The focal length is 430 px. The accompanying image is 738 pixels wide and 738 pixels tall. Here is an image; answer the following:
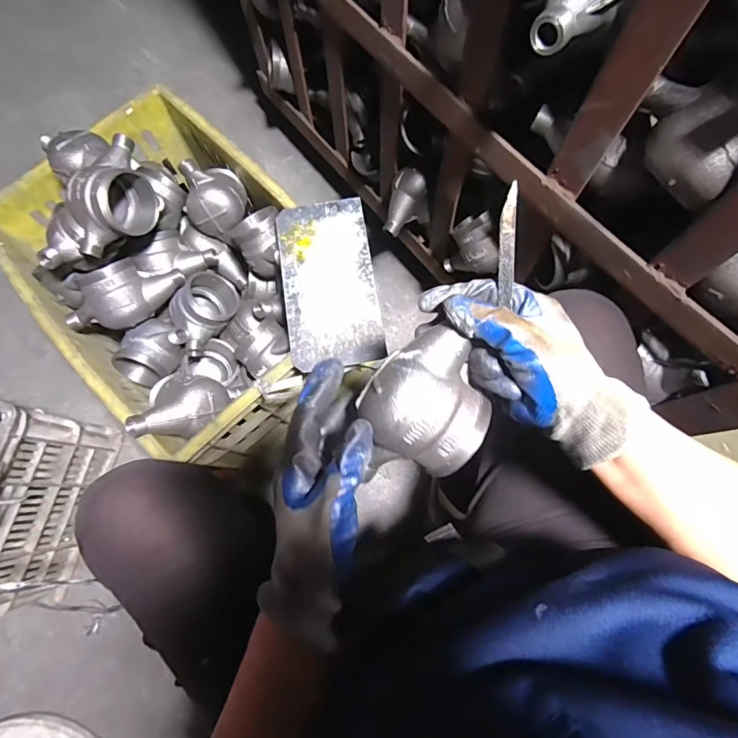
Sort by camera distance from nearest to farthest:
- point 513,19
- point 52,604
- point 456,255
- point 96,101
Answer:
point 513,19
point 456,255
point 52,604
point 96,101

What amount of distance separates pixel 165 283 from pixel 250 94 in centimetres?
71.3

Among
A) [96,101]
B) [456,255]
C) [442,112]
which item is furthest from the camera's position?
[96,101]

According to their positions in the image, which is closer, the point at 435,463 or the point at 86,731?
the point at 435,463

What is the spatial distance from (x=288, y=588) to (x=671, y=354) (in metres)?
0.469

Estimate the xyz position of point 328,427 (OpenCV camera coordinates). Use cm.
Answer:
(-3.4, 5.0, 36.9)

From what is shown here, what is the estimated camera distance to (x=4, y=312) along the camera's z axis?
87.0 cm

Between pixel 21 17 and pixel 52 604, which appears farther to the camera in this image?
pixel 21 17

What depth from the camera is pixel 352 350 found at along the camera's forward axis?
54.4cm

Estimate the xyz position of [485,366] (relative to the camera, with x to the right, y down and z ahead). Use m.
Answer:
(0.084, -0.002, 0.311)

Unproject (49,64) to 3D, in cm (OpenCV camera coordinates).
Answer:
(-82.8, -78.9, 111.9)

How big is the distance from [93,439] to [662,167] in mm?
891

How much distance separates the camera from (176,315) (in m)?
0.629

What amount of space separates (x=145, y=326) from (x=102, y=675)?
0.599 meters

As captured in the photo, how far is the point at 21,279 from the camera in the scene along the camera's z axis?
1.938ft

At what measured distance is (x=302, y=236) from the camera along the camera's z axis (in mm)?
588

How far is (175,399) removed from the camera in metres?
0.546

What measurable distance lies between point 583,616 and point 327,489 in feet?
0.507

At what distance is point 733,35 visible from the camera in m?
0.295

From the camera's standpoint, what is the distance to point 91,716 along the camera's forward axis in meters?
0.706

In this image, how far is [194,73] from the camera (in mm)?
1093

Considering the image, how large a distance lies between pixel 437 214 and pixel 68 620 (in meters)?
0.913

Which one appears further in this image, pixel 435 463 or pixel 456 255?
pixel 456 255
